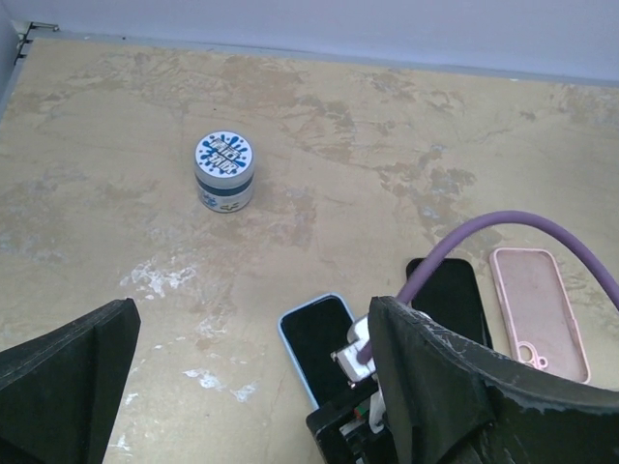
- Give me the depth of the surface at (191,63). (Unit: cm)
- Approx. 56.5 cm.
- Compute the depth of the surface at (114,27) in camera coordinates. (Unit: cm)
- Approx. 57.3 cm.
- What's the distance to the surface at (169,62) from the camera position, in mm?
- Approx. 560 mm.
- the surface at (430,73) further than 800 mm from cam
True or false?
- False.
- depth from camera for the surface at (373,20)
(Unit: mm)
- Approx. 586 mm.
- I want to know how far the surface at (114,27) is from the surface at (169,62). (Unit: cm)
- Approx. 10.5 cm.
